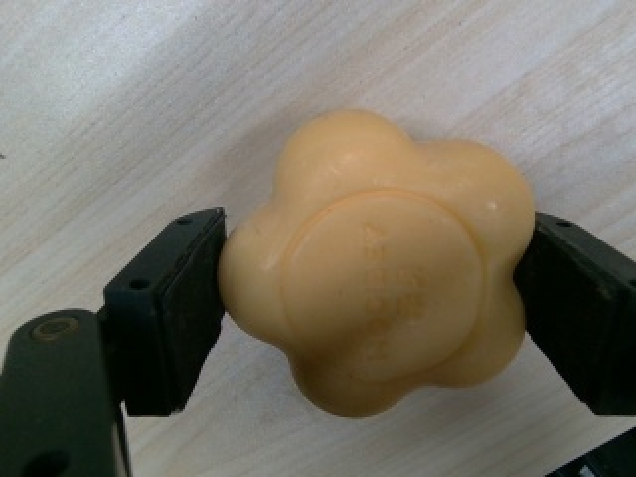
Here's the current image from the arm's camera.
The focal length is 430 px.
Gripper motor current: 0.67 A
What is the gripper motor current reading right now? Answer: The gripper motor current is 0.67 A.
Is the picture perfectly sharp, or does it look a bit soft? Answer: It looks a bit soft, with the fine details slightly blurred.
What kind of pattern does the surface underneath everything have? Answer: Pale wood grain
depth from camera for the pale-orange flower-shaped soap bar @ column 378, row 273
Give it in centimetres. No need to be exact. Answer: 7 cm
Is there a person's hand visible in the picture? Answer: No, there isn't.
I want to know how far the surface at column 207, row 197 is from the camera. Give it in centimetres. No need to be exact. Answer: 11 cm
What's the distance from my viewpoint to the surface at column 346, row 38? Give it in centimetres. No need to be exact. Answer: 10 cm
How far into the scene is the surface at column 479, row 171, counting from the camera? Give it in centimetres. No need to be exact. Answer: 7 cm
